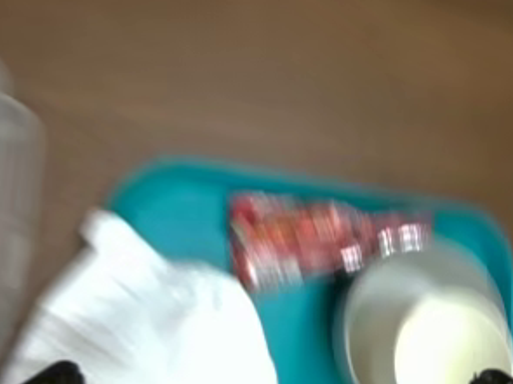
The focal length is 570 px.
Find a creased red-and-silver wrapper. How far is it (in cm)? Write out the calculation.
Position in the image: (299, 238)
Endpoints: (232, 242), (426, 242)
Apparent size = 426 − 232 = 194 px
Real size ≈ 13.6 cm
Depth = focal length × real size / apparent size = 570 × 13.6 / 194 = 40.0 cm
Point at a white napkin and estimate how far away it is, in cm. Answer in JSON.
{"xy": [148, 318], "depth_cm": 31.8}
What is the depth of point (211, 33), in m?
0.387
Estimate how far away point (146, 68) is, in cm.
36.8
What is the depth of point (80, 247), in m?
0.331
